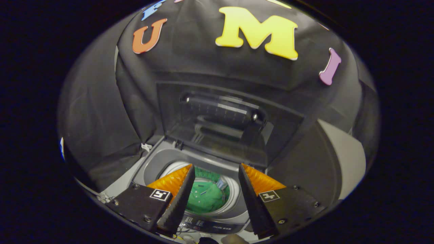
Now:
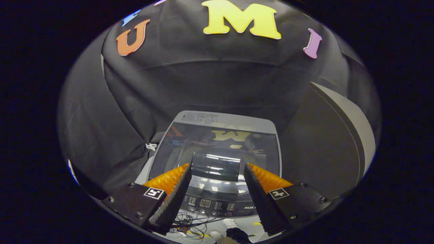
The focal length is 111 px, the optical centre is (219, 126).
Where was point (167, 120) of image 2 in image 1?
[166, 125]
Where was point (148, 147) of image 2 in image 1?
[143, 147]
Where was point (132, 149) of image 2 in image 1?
[127, 145]
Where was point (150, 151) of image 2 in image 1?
[144, 151]
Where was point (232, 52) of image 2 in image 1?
[241, 69]
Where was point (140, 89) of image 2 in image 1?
[146, 91]
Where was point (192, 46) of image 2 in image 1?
[202, 57]
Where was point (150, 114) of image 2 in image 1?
[151, 116]
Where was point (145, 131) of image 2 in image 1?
[143, 131]
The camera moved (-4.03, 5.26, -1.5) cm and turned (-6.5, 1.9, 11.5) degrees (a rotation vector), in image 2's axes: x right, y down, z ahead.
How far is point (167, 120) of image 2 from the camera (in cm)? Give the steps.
Match in image 1: (166, 125)
Lens distortion: too large to triangulate
Depth ≈ 88.2 cm
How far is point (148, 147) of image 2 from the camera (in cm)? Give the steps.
Match in image 1: (143, 147)
Lens distortion: too large to triangulate
Depth ≈ 101.2 cm
